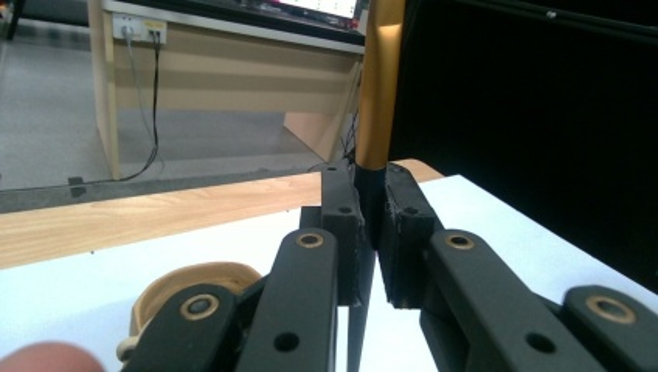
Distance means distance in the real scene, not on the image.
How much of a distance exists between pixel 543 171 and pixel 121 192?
162.3cm

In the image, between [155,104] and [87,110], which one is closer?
[155,104]

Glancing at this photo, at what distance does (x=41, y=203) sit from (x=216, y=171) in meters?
0.726

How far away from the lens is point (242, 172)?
5.994 ft

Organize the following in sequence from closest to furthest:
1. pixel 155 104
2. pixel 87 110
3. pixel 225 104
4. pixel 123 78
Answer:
pixel 123 78 → pixel 155 104 → pixel 225 104 → pixel 87 110

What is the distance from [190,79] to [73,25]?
2426mm

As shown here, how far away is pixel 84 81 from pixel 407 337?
285.0 centimetres

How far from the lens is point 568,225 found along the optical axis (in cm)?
100.6

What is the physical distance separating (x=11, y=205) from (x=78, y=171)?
0.298 meters

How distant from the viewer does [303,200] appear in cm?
47.6

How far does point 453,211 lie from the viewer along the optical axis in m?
0.521

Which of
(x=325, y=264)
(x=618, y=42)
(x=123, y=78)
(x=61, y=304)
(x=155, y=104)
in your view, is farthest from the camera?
(x=155, y=104)

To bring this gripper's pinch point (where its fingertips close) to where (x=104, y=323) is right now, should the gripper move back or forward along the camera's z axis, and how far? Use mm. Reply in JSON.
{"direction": "forward", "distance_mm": 129}

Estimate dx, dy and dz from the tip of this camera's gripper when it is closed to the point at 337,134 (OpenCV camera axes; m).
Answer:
(0.043, -0.311, 1.896)

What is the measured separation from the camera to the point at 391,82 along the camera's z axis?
0.083 m

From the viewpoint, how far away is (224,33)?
1385mm

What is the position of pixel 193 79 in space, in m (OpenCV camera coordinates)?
(-0.574, -0.451, 1.424)

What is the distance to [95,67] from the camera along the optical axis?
153.3cm

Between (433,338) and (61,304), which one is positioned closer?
(433,338)

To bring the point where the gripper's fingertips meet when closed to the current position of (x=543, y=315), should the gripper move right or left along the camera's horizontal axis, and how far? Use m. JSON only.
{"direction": "right", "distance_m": 0.025}

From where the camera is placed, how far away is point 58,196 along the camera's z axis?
4.406 feet

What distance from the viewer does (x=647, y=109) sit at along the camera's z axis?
2.844 ft

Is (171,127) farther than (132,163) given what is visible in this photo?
Yes

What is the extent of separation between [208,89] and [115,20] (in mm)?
412

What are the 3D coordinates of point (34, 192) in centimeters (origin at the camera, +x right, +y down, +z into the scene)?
(-116.4, 2.8, 132.4)

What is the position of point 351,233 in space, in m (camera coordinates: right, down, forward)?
(0.006, 0.011, 0.082)

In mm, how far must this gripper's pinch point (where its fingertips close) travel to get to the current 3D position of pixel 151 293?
139
